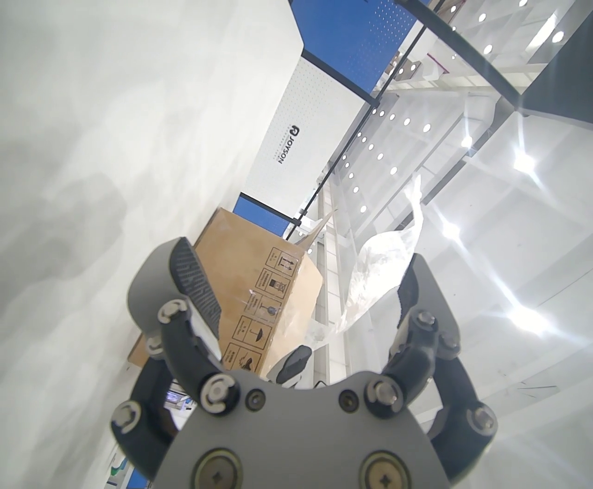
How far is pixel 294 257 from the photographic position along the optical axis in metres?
0.377

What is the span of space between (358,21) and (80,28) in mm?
2291

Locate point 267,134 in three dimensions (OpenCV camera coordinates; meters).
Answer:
(-0.346, -1.105, 2.189)

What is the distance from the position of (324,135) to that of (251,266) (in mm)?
2131

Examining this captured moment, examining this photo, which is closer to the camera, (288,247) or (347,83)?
(288,247)

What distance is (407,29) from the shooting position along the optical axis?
1.602 metres

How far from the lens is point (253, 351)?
11.97 inches

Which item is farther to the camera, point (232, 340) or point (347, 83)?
point (347, 83)

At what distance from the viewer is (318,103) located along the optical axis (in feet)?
6.540

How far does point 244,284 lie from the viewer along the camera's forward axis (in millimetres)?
334

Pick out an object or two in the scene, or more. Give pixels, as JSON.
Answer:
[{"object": "bag", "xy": [385, 259]}]

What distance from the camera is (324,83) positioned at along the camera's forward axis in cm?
190.3

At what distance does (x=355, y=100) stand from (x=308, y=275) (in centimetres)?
212.7

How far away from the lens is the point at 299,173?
236.8cm

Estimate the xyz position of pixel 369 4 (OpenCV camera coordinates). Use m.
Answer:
(0.494, -1.785, 1.506)

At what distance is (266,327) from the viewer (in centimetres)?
32.0
